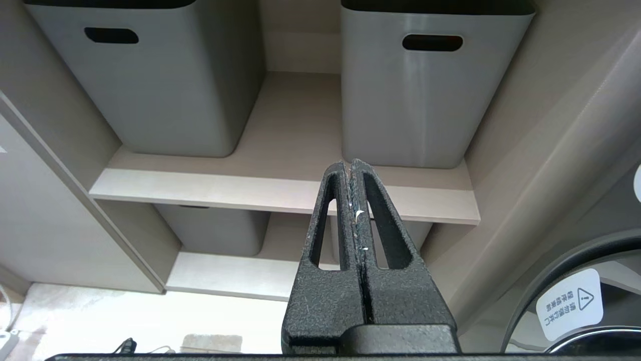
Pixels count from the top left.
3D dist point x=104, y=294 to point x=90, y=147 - 20 inches.
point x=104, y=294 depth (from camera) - 34 inches.
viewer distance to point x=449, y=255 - 27 inches.
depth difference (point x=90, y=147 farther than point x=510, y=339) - 7 inches.
